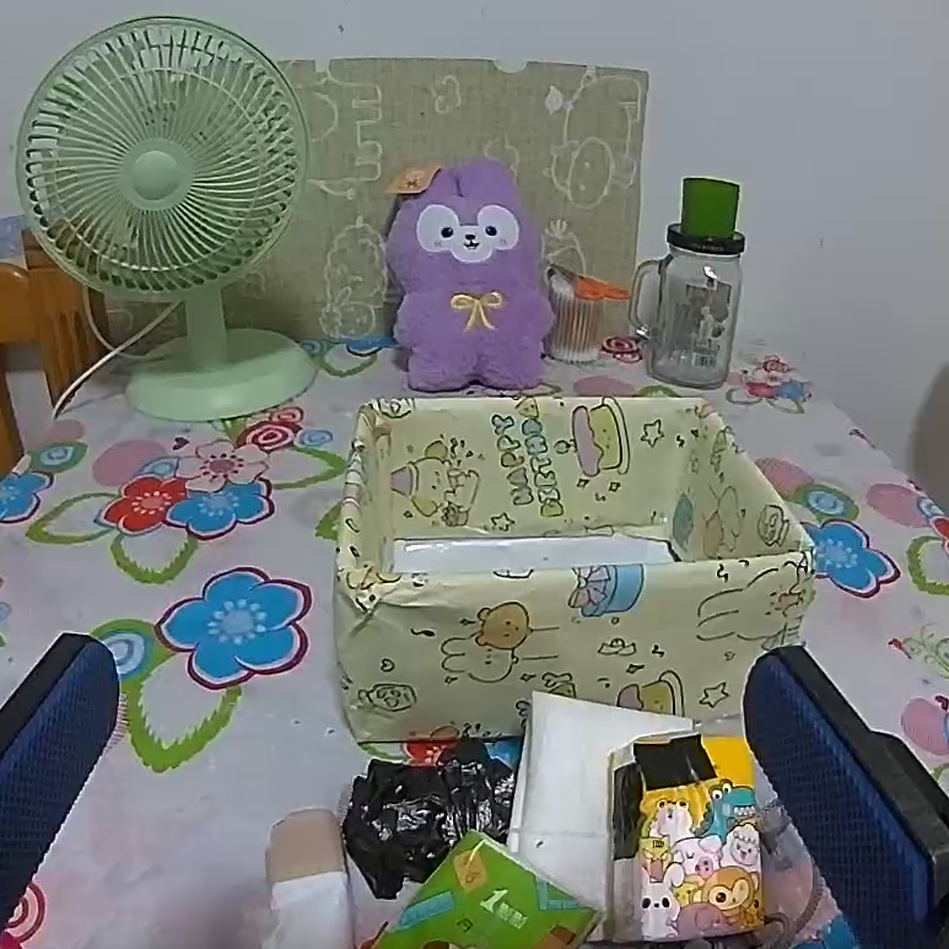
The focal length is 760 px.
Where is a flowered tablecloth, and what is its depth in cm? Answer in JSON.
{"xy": [201, 747], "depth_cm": 31.2}
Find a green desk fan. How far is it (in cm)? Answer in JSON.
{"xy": [171, 206], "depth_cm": 49.2}
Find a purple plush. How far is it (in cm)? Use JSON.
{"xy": [465, 274], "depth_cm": 64.0}
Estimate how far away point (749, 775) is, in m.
0.232
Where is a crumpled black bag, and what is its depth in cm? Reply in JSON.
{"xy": [422, 808], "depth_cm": 25.9}
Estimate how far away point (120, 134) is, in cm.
46.5
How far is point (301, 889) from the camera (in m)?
0.235
